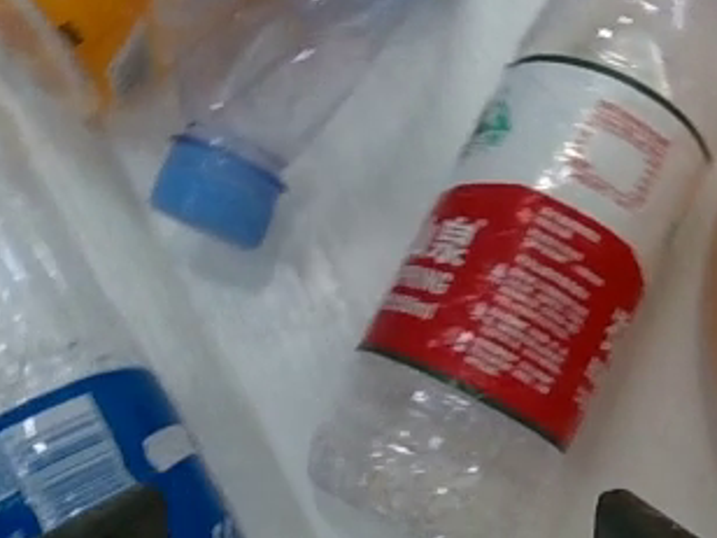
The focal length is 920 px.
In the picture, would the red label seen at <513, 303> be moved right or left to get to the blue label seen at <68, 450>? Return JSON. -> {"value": "left"}
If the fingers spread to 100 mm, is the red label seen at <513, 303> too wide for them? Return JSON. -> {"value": false}
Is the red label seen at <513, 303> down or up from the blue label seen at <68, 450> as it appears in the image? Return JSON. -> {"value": "up"}
